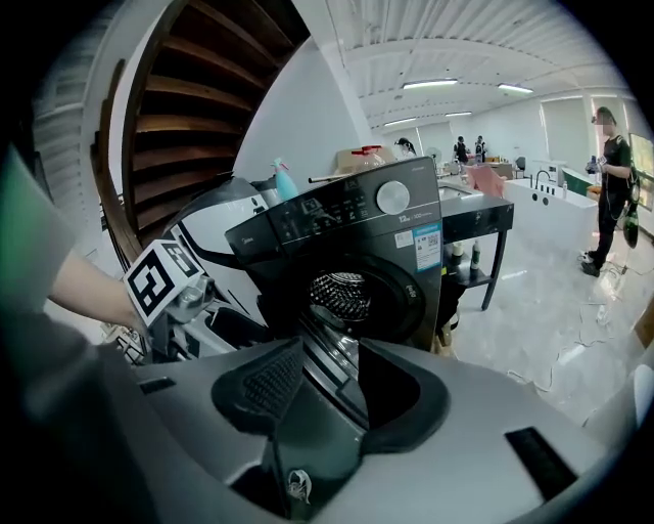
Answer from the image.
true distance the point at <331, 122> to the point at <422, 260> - 1737 millimeters
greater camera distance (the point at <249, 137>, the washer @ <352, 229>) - The point at <249, 137>
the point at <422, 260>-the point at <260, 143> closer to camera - The point at <422, 260>
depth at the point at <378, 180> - 275 millimeters
